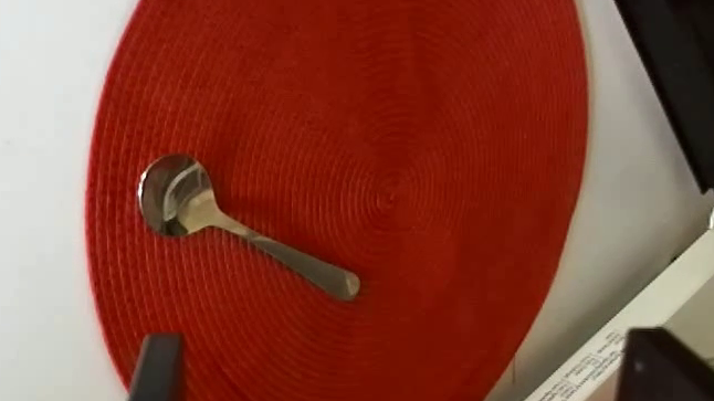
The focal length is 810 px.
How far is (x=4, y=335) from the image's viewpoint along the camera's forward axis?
12.54 inches

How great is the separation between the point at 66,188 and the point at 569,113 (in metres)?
0.356

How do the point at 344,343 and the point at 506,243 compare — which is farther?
the point at 506,243

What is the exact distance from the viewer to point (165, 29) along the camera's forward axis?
34.5 cm

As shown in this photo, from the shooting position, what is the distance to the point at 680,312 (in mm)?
617

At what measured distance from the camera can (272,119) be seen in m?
0.393

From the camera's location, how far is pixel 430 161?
0.478 metres

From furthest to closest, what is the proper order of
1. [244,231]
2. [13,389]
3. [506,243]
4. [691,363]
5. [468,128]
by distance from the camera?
[506,243] > [468,128] > [244,231] > [13,389] > [691,363]

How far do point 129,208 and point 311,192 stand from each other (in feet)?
0.341

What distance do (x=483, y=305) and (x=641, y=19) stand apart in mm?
217

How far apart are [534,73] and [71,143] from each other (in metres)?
0.309

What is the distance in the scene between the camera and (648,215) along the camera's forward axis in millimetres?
671

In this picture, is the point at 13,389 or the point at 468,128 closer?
the point at 13,389

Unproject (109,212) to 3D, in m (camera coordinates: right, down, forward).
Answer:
(-0.107, 0.005, 0.341)

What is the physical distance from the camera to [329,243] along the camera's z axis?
0.435 meters

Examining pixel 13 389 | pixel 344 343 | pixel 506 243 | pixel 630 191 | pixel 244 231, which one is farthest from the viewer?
pixel 630 191

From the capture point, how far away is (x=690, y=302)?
0.626 metres

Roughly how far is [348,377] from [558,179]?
0.211 m

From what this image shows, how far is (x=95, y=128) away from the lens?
33.0 cm

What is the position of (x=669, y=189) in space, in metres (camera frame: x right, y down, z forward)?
(0.245, -0.007, 0.684)

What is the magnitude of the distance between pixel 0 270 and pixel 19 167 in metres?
0.043

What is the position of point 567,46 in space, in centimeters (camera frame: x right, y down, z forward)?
(13.2, -9.7, 54.7)
